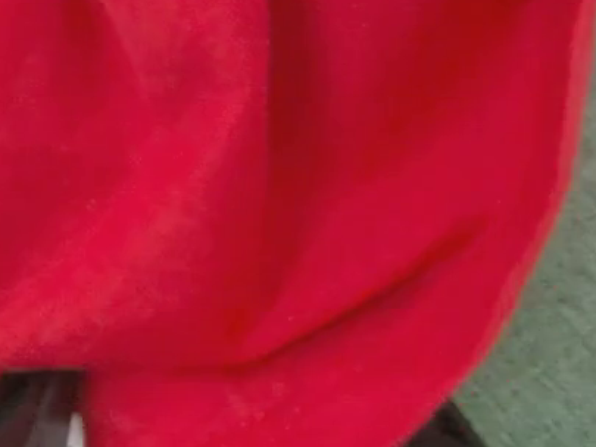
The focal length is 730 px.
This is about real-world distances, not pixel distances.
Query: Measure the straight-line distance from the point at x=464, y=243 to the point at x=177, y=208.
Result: approx. 1.4 in
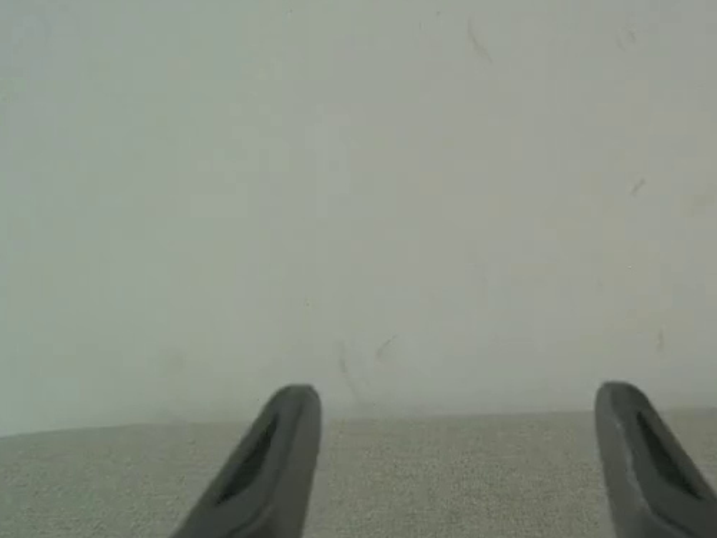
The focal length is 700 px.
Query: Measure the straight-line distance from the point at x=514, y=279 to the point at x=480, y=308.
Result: approx. 1.5 in
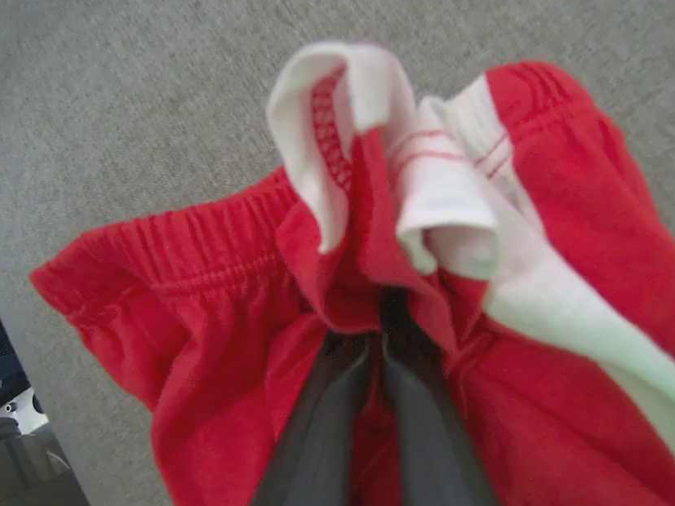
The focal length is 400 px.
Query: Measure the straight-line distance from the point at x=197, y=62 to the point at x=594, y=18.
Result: approx. 4.6 in
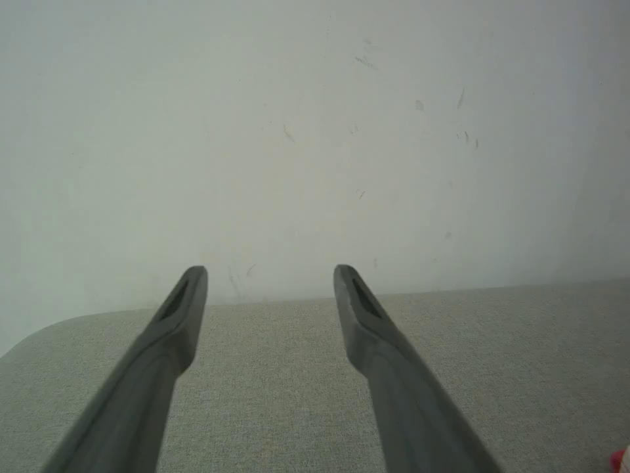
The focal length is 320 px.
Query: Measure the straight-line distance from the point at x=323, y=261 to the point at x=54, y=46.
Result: approx. 21.6 in
